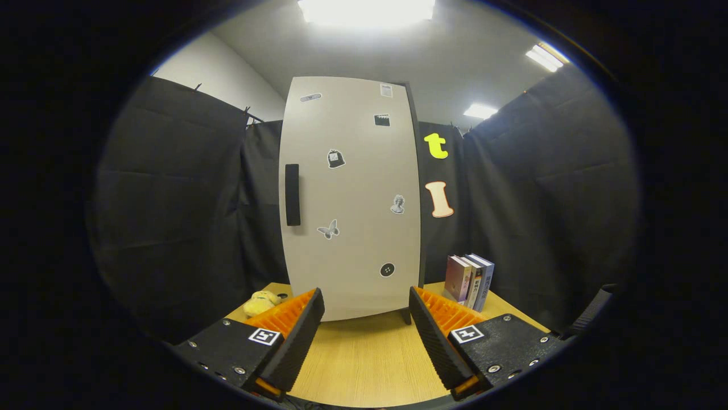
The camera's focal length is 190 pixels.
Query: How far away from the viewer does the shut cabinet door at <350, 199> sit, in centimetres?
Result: Approximately 35 centimetres.
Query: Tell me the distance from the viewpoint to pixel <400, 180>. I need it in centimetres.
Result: Approximately 37 centimetres.
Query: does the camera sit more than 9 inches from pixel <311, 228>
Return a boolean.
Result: True
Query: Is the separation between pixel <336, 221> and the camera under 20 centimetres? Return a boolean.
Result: False
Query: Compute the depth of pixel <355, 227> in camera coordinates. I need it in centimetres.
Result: Approximately 35 centimetres.
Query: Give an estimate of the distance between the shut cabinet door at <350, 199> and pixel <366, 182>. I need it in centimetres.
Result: Approximately 5 centimetres.
